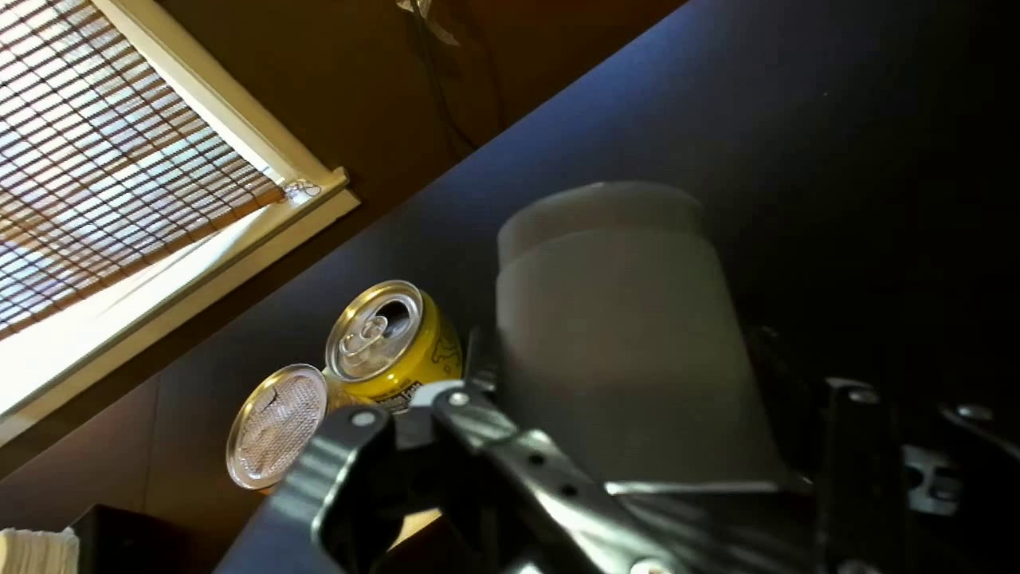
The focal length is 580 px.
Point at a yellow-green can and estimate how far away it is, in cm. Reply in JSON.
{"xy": [394, 344], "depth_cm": 25.8}
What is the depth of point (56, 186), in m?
1.00
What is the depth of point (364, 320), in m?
0.28
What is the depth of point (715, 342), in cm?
13.5
